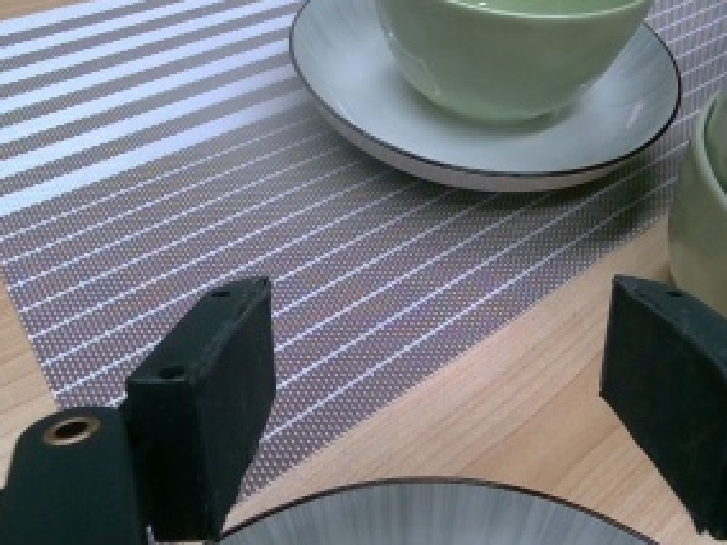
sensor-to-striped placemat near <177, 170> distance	24.5 centimeters
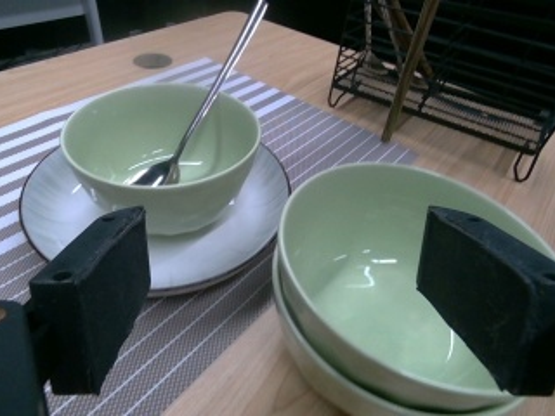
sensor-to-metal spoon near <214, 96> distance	27.0 centimeters
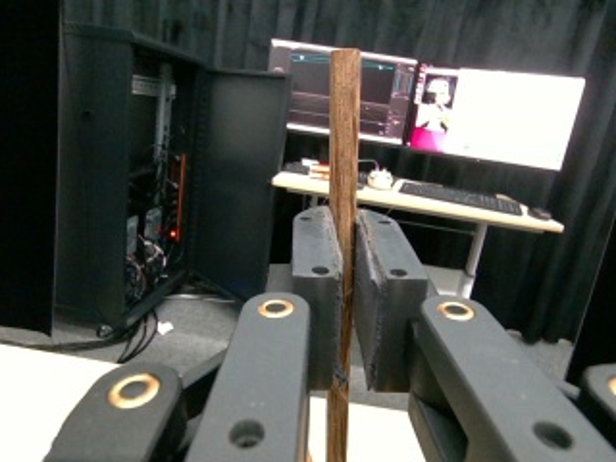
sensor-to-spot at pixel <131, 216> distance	170.7 centimeters
